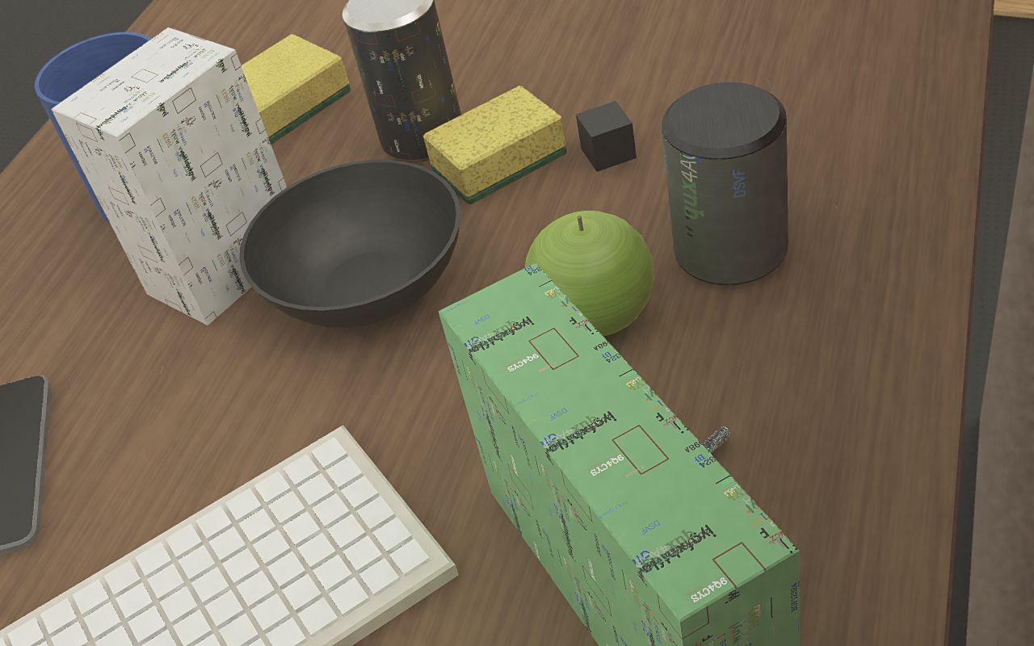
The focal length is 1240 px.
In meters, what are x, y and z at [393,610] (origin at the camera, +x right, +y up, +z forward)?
(-0.065, -0.152, 0.654)

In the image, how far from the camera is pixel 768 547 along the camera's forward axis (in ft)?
1.571

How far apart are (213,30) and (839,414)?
708 mm

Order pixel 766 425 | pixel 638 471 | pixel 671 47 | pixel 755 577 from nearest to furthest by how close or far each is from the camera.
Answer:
pixel 755 577 < pixel 638 471 < pixel 766 425 < pixel 671 47

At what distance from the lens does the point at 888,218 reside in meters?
0.814

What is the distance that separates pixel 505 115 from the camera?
0.907 m

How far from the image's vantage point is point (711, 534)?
1.600 ft

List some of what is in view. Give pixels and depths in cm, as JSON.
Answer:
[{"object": "bowl", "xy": [352, 242], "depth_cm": 87.6}]

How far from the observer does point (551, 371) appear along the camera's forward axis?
563 millimetres

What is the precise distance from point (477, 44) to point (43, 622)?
0.589m

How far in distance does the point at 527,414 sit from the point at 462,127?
404 mm

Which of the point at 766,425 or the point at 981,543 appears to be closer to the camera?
the point at 766,425

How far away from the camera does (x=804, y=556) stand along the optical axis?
0.645 metres

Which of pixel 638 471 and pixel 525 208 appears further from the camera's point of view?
pixel 525 208

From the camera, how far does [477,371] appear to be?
23.10 inches

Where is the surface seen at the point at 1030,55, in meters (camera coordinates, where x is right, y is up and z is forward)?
(1.011, 0.528, 2.442)

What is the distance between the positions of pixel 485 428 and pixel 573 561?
86 mm

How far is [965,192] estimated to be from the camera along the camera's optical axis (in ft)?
2.689
